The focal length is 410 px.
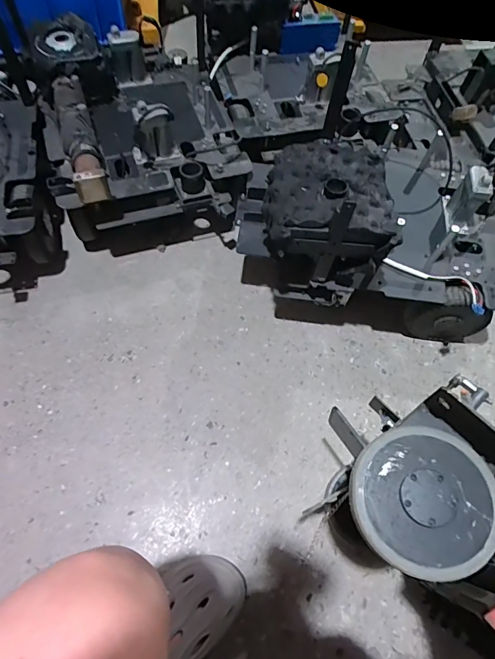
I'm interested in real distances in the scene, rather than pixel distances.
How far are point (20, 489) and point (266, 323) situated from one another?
0.579 meters

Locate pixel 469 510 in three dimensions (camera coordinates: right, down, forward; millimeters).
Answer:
(222, 181, 408)

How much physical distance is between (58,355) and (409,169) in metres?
0.883

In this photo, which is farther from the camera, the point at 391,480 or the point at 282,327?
the point at 282,327

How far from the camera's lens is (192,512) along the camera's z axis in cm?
74.3

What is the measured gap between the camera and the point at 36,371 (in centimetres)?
85.6

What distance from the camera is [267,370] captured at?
2.862 ft

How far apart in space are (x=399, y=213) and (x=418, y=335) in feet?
0.909

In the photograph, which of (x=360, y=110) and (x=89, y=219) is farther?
(x=360, y=110)

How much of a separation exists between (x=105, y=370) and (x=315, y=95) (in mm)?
823

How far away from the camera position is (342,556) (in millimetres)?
725

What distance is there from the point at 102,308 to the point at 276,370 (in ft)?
1.380

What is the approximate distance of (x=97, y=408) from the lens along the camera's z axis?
826 mm

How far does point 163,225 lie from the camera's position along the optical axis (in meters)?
1.008

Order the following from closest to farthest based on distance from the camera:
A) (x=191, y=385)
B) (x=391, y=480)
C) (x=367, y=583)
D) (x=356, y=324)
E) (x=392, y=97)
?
(x=391, y=480)
(x=367, y=583)
(x=191, y=385)
(x=356, y=324)
(x=392, y=97)

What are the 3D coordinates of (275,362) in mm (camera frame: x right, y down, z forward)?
(61, 72, 883)

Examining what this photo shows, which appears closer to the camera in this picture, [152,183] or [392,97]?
[152,183]

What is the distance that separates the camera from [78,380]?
84.9 cm

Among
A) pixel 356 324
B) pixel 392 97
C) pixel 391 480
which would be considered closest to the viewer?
pixel 391 480

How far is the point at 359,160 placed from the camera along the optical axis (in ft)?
2.366

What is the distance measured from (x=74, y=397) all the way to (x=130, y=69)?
0.804 metres

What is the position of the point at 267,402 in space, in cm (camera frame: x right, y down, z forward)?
(4.2, 15.0, 84.3)

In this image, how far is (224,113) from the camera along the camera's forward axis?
39.58 inches
